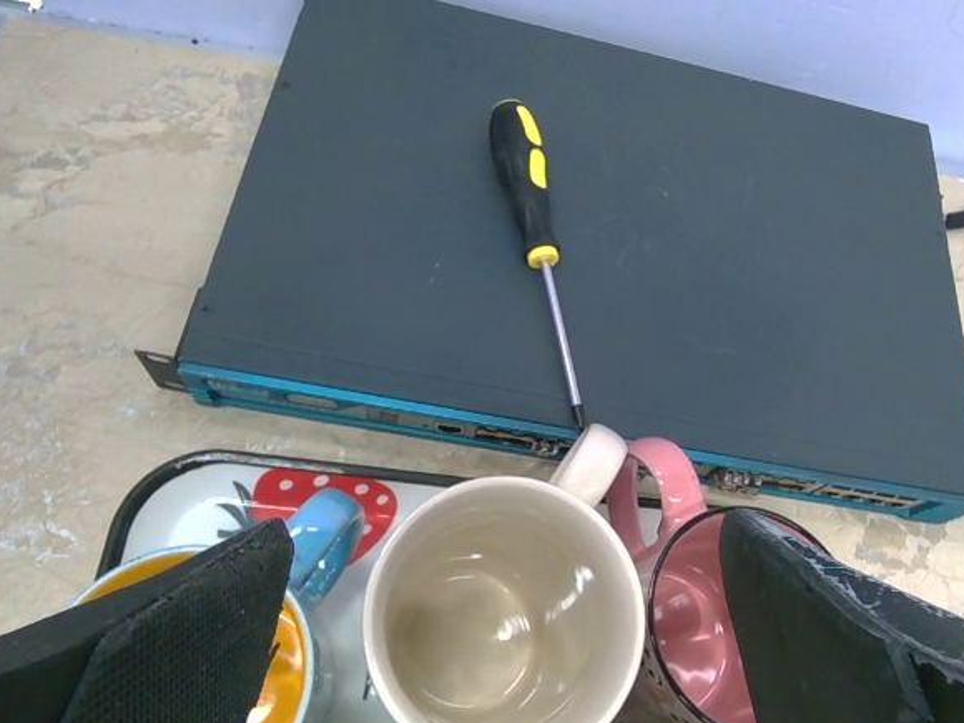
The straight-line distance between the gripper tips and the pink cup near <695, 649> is 25.9 centimeters.
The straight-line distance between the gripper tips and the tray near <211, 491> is 26.0 centimeters.
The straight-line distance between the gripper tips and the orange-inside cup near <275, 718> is 13.8 centimeters.
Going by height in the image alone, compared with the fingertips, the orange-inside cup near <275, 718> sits lower.
